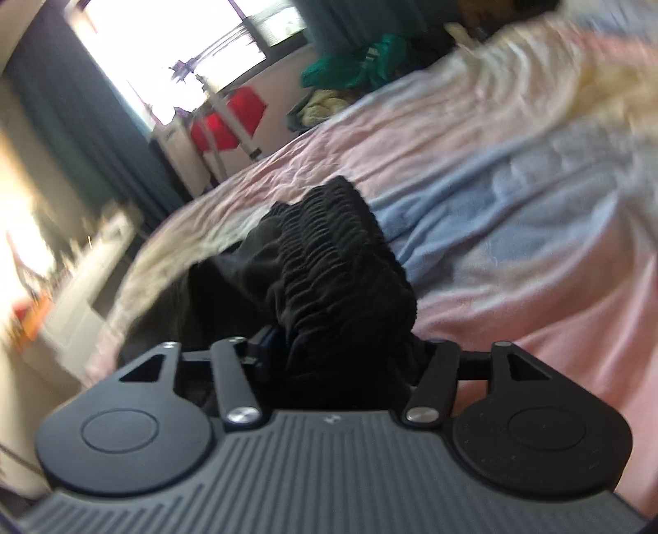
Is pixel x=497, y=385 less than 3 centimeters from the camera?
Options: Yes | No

No

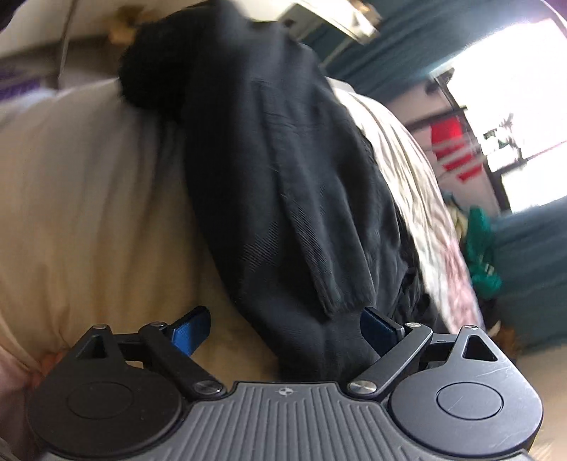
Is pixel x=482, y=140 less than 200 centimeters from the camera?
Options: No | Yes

Yes

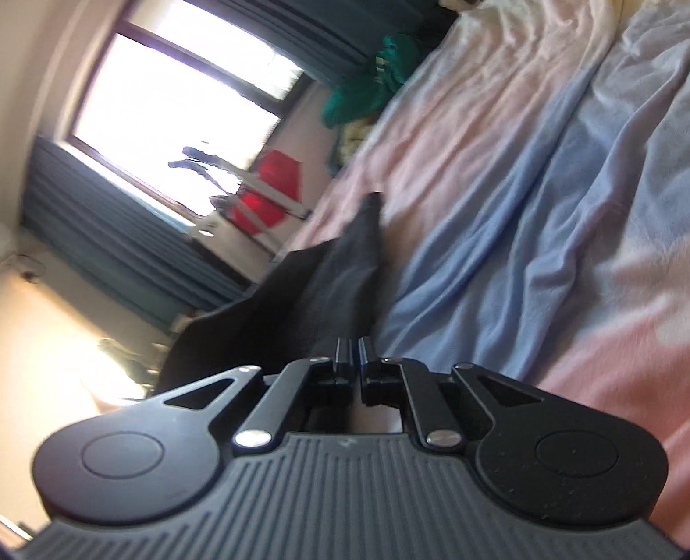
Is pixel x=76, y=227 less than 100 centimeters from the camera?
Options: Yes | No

No

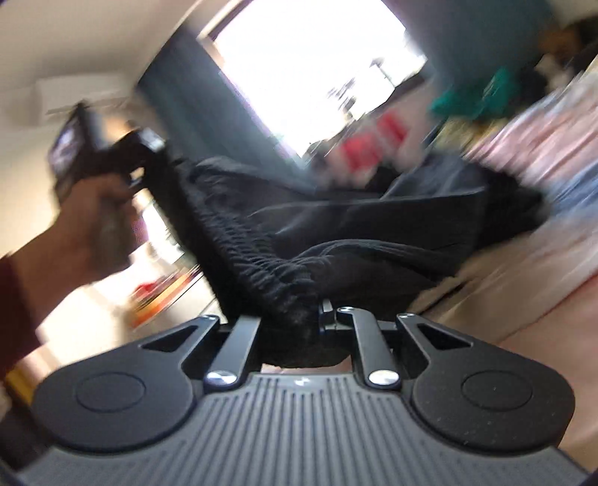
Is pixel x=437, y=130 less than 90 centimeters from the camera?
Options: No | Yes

No

